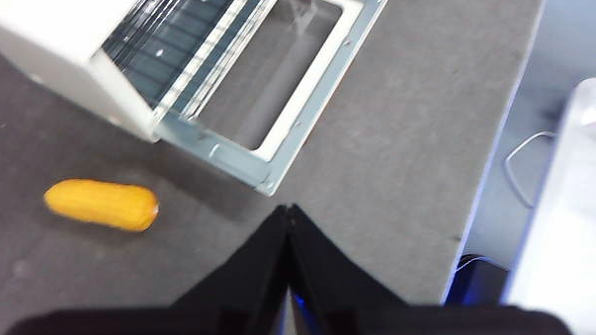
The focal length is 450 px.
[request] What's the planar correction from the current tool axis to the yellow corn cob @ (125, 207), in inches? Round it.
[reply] left by 7 in, down by 7 in
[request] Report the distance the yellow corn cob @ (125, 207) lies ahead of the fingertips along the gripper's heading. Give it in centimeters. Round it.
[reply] approximately 32 cm
